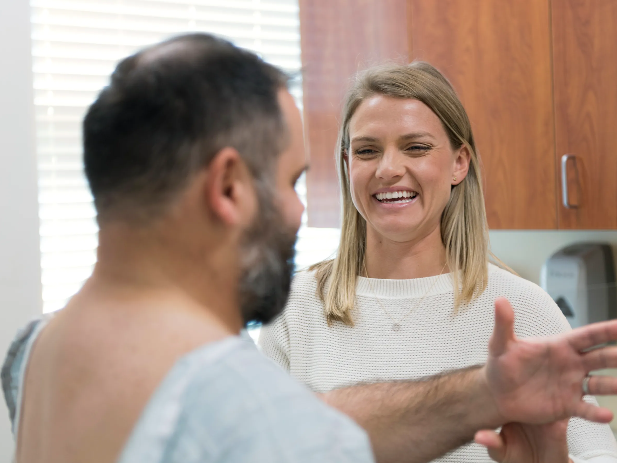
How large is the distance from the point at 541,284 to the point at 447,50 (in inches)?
35.8

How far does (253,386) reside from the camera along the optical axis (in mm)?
467

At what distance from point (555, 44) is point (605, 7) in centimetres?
18

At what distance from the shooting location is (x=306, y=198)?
2822 millimetres

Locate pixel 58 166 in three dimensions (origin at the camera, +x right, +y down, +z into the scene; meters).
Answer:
(-0.92, -0.24, 2.44)

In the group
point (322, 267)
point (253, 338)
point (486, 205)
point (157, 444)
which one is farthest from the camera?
point (253, 338)

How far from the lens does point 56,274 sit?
2421mm

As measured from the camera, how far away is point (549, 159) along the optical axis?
1.90 m

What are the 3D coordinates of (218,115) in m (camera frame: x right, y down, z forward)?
(-0.08, -0.10, 0.55)

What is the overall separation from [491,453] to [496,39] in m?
1.47

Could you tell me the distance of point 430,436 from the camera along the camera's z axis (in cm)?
97

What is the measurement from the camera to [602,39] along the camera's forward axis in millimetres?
1710

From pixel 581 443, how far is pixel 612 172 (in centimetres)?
78

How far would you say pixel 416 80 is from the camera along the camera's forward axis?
144 centimetres

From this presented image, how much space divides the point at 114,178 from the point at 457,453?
96 centimetres

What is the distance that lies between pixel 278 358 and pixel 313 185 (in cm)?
132

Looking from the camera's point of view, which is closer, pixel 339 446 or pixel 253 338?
pixel 339 446

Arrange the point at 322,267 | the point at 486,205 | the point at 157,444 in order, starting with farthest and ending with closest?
the point at 486,205, the point at 322,267, the point at 157,444

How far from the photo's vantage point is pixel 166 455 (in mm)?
456

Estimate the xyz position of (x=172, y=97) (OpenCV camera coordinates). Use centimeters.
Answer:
(-11, -11, 55)

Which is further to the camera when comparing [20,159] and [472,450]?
[20,159]

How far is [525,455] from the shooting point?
91 centimetres

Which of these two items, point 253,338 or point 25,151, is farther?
point 253,338
